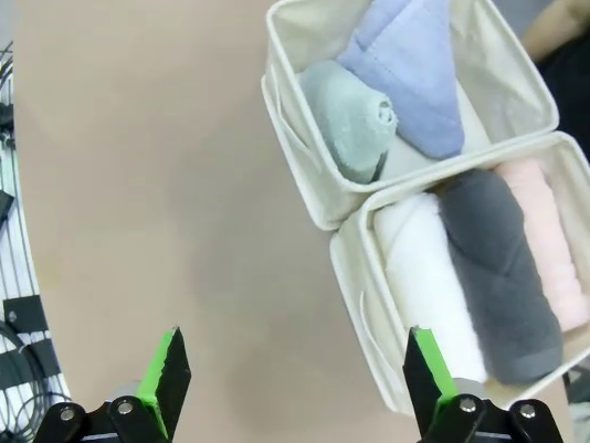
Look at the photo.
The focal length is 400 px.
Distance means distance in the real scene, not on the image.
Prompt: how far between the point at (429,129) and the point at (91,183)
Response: approx. 41.5 centimeters

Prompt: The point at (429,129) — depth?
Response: approx. 44.9 centimeters

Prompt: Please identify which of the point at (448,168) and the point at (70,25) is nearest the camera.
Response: the point at (448,168)

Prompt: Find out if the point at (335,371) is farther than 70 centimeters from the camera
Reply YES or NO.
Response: NO

